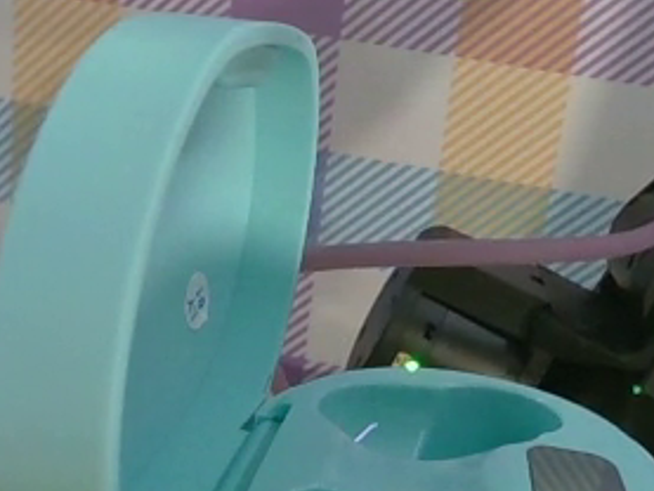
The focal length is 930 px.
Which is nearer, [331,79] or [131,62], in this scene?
[131,62]

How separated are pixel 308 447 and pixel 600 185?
2.069ft

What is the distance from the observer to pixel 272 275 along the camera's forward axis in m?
0.110

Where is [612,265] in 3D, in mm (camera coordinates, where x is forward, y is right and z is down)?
(346, 109, 8)

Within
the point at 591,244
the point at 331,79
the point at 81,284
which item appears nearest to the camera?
the point at 81,284

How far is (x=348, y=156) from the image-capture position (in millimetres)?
725

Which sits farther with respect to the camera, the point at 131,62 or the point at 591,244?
the point at 591,244

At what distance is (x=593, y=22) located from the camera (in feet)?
2.133

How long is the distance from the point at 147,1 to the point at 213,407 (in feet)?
2.217

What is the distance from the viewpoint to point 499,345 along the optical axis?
1.098 feet

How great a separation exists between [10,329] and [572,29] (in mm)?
643

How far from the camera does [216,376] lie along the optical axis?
0.337ft

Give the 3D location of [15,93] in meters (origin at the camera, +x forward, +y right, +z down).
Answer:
(0.778, -0.249, -0.124)

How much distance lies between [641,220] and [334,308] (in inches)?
17.37

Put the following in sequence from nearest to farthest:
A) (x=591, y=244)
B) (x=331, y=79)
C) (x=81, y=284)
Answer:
1. (x=81, y=284)
2. (x=591, y=244)
3. (x=331, y=79)

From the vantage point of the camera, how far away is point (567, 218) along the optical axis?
0.694 meters

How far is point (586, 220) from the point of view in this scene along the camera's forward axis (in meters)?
0.691

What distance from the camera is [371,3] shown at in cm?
68.7

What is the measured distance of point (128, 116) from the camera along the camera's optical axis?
0.070 meters

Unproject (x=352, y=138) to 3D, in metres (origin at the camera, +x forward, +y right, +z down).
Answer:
(0.720, 0.021, -0.084)

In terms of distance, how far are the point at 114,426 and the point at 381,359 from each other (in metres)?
0.273
